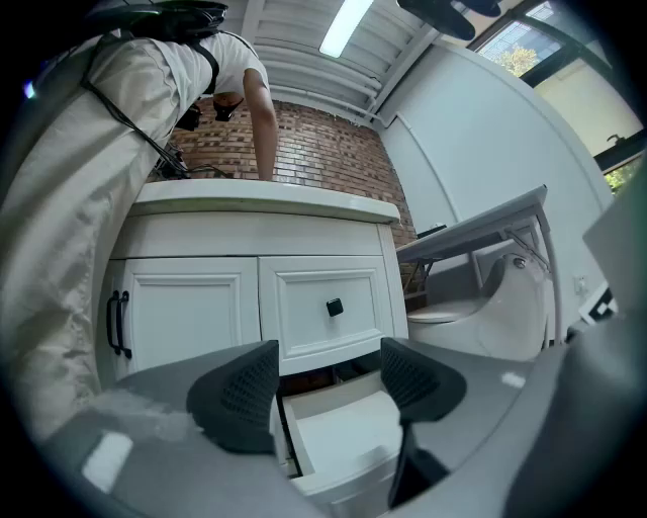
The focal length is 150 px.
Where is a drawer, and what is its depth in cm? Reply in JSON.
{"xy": [297, 286], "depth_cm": 28.7}
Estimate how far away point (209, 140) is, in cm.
78.5
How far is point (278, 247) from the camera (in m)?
0.293
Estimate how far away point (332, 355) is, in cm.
26.9
